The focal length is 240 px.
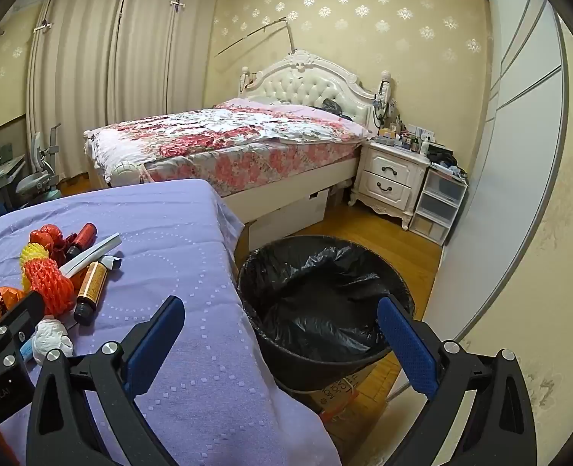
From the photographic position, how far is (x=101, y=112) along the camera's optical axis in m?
1.812

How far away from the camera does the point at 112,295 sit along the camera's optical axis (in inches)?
7.41

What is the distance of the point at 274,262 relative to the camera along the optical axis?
419mm

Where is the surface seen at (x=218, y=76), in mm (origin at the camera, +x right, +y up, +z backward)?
(-1008, 2329, -2838)

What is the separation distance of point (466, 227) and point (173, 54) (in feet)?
11.473

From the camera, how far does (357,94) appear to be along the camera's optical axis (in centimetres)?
183.5

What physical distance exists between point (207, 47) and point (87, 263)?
11.737 feet

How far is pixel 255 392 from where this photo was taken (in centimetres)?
14.1

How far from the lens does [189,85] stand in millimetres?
2581

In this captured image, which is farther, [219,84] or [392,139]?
[219,84]

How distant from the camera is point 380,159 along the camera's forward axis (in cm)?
161.7

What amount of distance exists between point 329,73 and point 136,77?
7.429 ft

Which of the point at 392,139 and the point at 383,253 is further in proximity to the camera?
the point at 392,139

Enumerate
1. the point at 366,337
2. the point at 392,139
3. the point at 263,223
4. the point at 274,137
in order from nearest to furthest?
the point at 366,337 → the point at 274,137 → the point at 263,223 → the point at 392,139

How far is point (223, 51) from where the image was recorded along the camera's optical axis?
8.468 feet

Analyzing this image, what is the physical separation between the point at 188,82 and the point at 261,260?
3.264 meters

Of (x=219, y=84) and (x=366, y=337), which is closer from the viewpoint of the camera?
(x=366, y=337)

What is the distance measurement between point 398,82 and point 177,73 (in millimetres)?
2658

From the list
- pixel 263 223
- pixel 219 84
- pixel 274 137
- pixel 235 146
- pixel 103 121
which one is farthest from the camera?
pixel 219 84

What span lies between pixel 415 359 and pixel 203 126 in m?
1.259

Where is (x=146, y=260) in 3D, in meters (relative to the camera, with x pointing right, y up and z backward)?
(-0.164, -0.032, -0.240)

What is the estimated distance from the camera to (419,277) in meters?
1.242

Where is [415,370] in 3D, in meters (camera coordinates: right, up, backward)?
(0.049, -0.051, -0.068)
